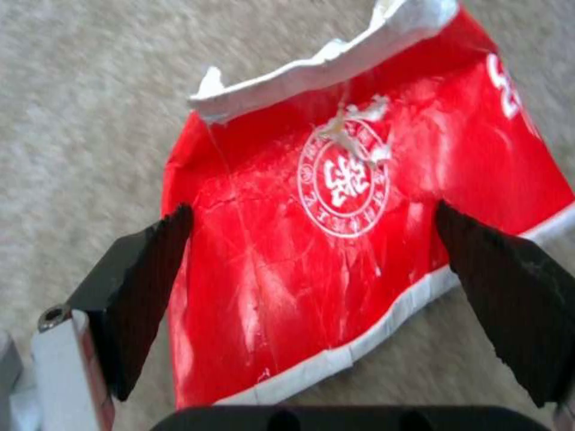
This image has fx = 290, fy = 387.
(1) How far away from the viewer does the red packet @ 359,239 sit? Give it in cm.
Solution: Looks like 12.7 centimeters.
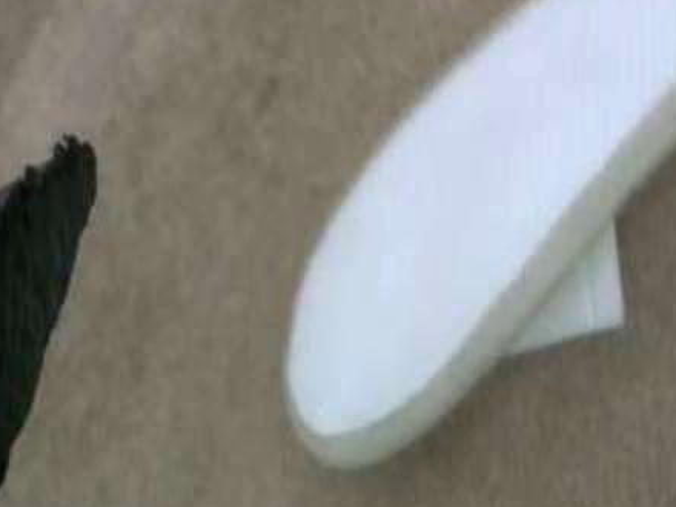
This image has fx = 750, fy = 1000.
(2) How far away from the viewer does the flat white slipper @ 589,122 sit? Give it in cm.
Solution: Looks like 24.9 centimeters.
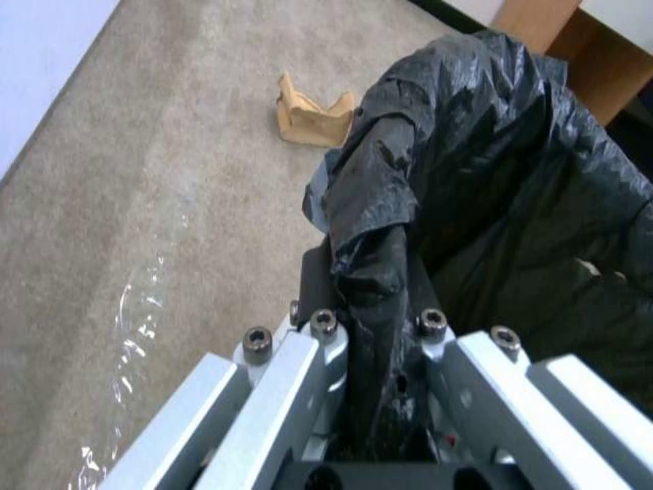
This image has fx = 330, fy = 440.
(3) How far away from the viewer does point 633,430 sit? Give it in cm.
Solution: Looks like 6.3 centimeters.
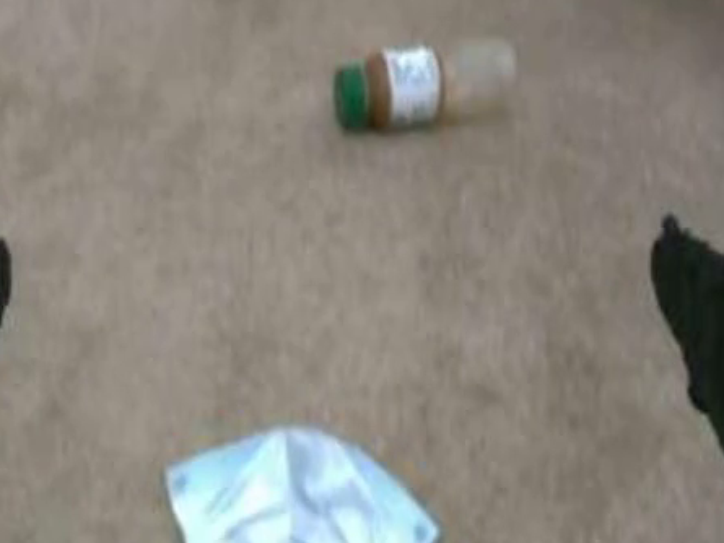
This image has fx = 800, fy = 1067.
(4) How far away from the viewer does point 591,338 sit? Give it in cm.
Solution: Looks like 56.3 centimeters.
